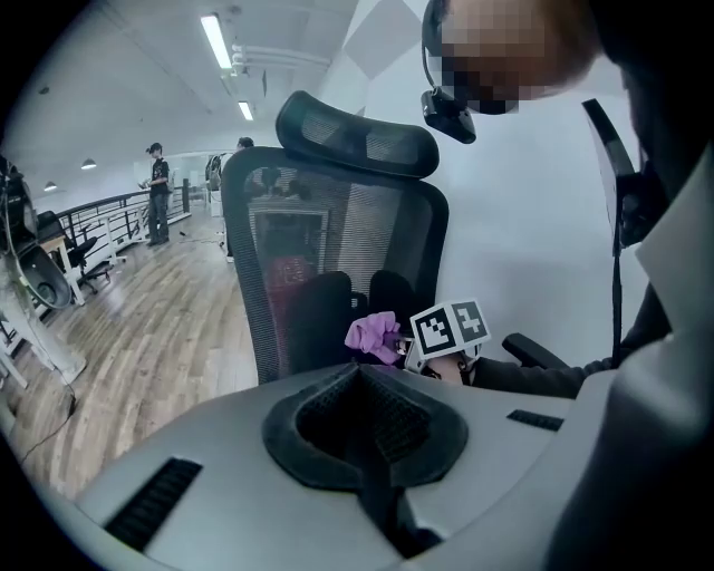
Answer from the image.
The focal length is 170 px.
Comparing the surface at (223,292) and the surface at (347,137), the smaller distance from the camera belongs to the surface at (347,137).
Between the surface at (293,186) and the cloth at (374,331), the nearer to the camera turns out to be the surface at (293,186).
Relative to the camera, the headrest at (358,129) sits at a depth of 29.6 cm.
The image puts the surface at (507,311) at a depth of 35.0 cm.
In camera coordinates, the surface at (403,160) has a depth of 34.2 cm.
